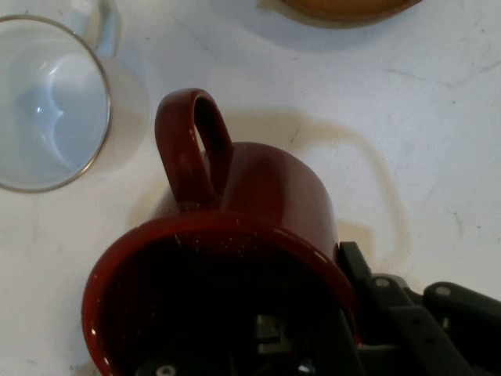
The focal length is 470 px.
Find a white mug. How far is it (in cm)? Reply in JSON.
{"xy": [48, 101], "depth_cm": 31.7}
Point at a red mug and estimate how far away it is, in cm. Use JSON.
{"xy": [258, 227], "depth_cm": 12.3}
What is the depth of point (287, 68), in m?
0.302
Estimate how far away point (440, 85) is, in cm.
29.4
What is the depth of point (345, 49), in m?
0.297
